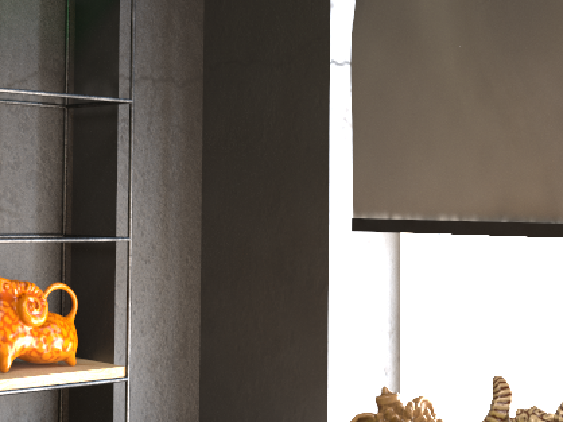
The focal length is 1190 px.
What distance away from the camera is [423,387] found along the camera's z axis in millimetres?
3092

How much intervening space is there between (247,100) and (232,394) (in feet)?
2.48

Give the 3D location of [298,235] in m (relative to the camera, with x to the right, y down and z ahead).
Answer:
(0.04, 0.06, 2.96)

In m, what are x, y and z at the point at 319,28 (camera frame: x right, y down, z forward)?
(0.09, -0.44, 2.91)

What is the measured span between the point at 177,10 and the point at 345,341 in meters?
0.96

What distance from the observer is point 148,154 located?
9.97 ft

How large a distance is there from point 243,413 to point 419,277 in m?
0.56

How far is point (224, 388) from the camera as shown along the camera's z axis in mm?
3125

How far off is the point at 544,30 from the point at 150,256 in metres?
1.14

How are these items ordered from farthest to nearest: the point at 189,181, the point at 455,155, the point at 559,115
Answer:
the point at 189,181
the point at 455,155
the point at 559,115

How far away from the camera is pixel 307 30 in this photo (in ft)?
9.63

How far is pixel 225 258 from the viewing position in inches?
123

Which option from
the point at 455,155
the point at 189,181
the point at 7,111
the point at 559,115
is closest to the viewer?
the point at 559,115

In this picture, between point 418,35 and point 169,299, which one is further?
point 169,299

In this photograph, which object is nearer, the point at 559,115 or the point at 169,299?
the point at 559,115

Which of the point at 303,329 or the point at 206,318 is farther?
the point at 206,318

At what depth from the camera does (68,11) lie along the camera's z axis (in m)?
3.05

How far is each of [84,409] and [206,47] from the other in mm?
999

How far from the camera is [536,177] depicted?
100.0 inches

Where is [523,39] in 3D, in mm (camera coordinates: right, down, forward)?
(497, -356, 2525)

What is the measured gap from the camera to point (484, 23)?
2.62 metres

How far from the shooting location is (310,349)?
9.61 feet

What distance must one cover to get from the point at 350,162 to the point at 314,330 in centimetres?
42
